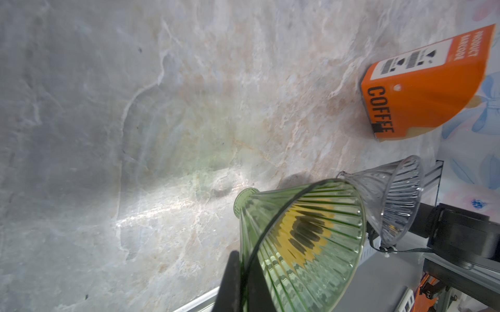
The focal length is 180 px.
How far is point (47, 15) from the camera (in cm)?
10.8
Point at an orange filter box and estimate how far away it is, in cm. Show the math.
Pixel: (417, 88)
Endpoints: (423, 47), (447, 120)
Apparent size = sqrt((447 - 423)**2 + (120 - 47)**2) = 77 px
True size ~ 9.3 cm
Distance from the camera = focal length * true size / apparent size = 180 * 9.3 / 77 = 21.7 cm
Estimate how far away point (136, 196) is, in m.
0.148
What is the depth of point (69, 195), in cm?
12.7
